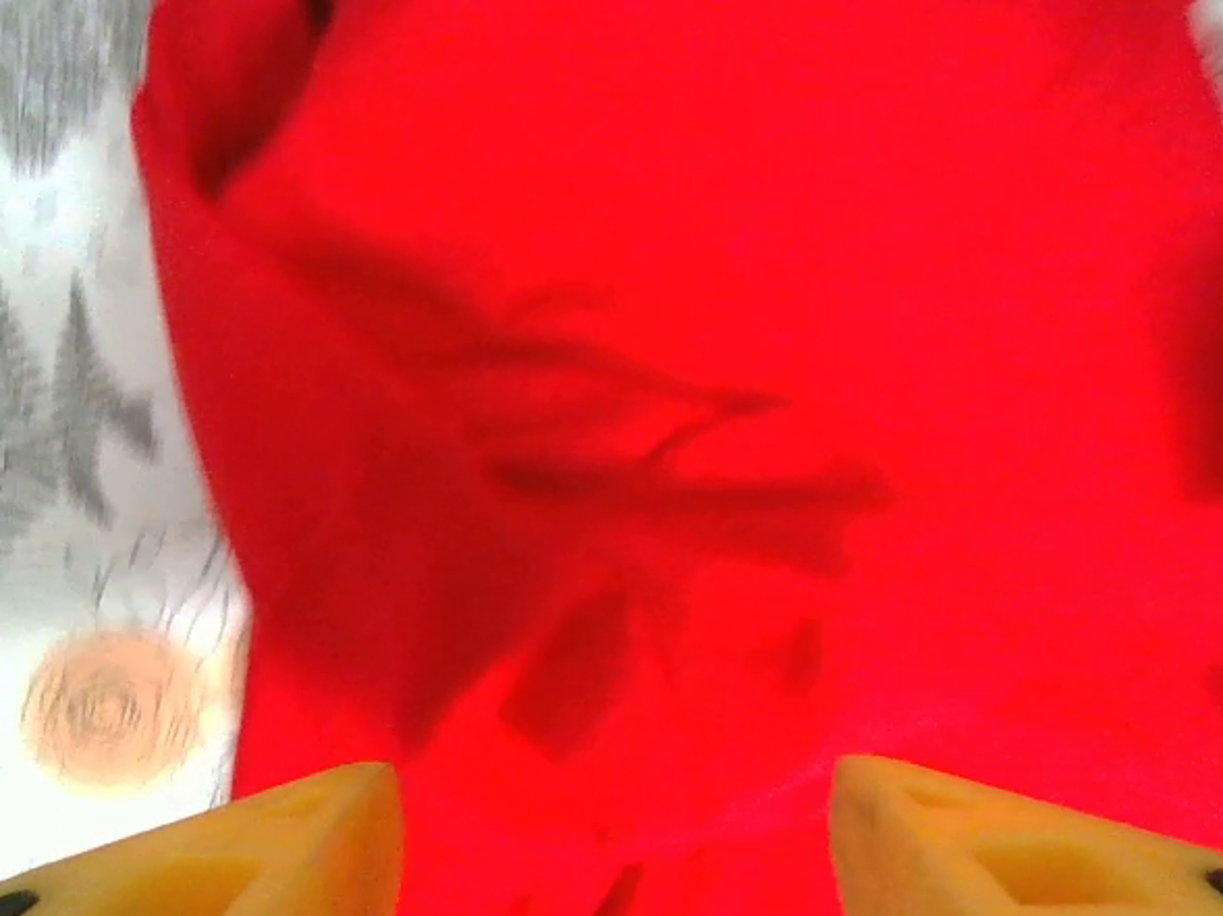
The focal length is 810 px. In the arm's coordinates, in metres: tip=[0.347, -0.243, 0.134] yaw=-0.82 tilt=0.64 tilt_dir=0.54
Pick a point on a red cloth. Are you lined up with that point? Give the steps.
Red cloth: pixel (711, 395)
Spot straight below the gripper: (545, 714)
Error right in the image ≈ 0.045 m
Error up in the image ≈ 0.084 m
Image right, in the arm's axes = (cos(yaw), sin(yaw)) = (cos(-0.82), sin(-0.82)) = (0.682, -0.731)
Image up, in the arm's axes = (-sin(yaw), cos(yaw)) = (0.731, 0.682)
Move = error right × image right + error up × image up = 0.045 × (0.682, -0.731) + 0.084 × (0.731, 0.682) = (0.092, 0.024) m
Target = tip + move = (0.347, -0.243) + (0.092, 0.024) = (0.439, -0.219) m
Distance to move = √(0.092² + 0.024²) = 0.095 m
Lined up (within 0.02 m)? 0.095 ≥ 0.02, so no
